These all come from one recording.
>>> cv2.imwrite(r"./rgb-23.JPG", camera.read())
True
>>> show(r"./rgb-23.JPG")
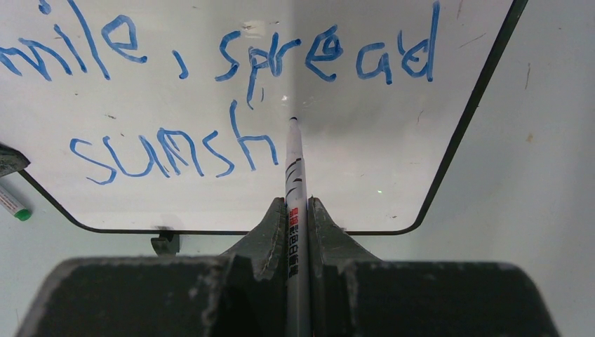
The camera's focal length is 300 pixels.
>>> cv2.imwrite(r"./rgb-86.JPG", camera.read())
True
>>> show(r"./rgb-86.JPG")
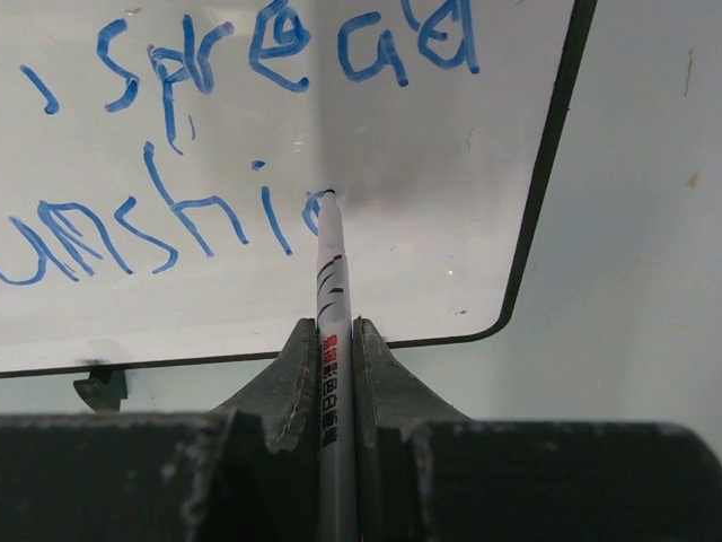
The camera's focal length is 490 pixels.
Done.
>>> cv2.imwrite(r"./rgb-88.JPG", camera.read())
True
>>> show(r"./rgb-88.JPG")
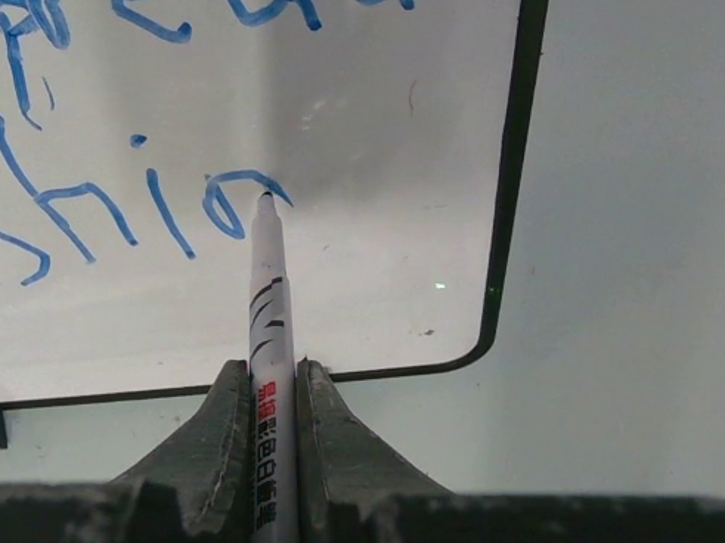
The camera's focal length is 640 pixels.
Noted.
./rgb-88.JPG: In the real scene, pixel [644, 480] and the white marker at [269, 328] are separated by 22.0 cm, point to point.
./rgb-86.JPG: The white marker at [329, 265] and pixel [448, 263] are 7.5 cm apart.
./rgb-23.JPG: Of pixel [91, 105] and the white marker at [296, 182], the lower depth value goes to the white marker at [296, 182].
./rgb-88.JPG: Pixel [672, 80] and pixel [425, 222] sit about 15.2 cm from each other.
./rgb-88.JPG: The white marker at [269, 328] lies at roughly 13.2 cm from the camera.
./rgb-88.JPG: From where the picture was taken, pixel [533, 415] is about 28.1 cm away.
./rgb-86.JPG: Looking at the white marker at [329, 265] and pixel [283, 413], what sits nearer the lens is pixel [283, 413].
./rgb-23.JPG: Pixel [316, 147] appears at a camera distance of 19.3 cm.
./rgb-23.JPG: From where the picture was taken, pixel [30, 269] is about 29.3 cm away.
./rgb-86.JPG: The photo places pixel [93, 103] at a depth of 14.0 cm.
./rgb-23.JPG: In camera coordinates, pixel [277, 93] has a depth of 16.4 cm.
